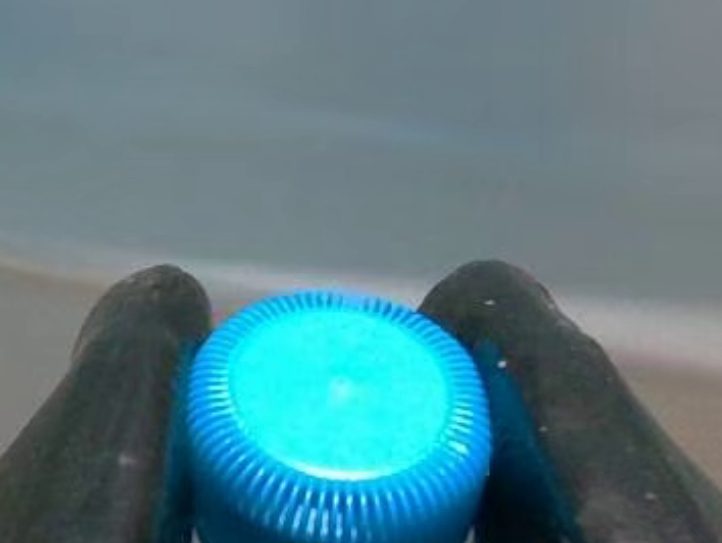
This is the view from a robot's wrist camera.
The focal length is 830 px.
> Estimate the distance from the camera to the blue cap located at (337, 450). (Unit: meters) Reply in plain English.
About 0.070 meters.
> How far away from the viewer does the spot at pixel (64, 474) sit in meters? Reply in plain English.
Estimated at 0.061 meters.
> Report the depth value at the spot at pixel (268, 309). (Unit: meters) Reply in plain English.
Somewhere near 0.083 meters.
